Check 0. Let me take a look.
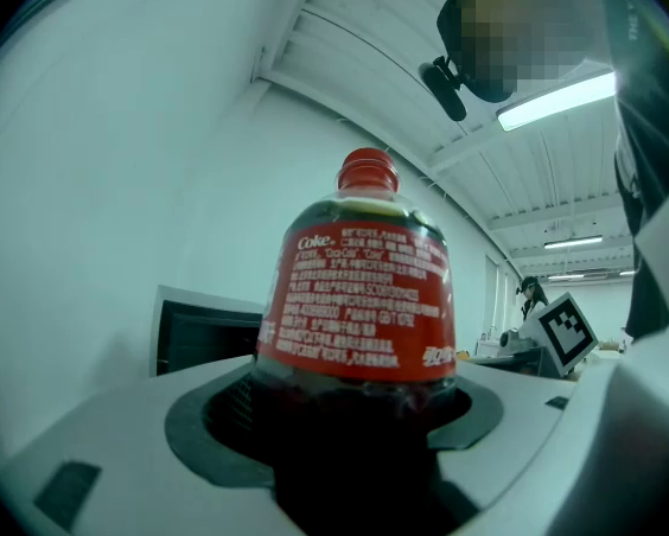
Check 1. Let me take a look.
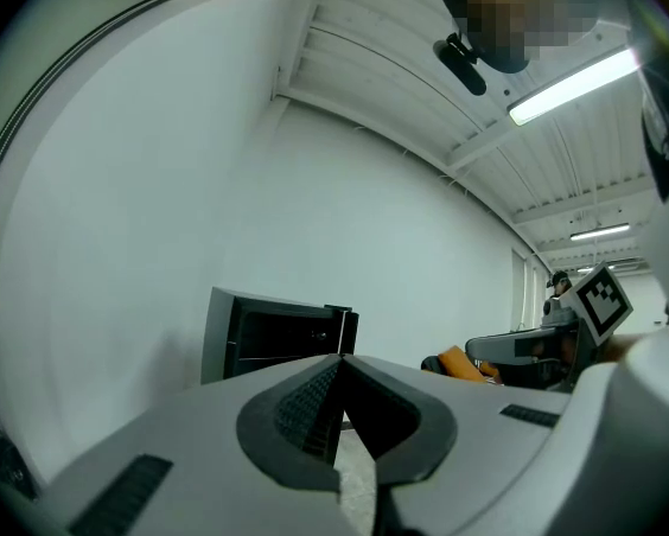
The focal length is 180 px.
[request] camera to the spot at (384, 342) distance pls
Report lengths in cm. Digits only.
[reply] 139
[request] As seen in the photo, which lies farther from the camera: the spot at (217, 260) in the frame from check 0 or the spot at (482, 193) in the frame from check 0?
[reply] spot at (482, 193) in the frame from check 0
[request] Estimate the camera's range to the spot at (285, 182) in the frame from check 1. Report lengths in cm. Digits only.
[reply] 124
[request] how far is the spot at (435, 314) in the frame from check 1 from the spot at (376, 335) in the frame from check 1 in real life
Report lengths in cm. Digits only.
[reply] 70
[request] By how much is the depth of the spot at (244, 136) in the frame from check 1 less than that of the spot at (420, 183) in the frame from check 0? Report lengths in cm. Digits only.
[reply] 84
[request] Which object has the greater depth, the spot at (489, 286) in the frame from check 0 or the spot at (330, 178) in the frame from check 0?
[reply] spot at (489, 286) in the frame from check 0
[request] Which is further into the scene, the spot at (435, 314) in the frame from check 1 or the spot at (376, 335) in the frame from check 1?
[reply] spot at (435, 314) in the frame from check 1
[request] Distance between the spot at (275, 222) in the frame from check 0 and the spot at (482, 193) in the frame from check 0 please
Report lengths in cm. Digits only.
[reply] 277
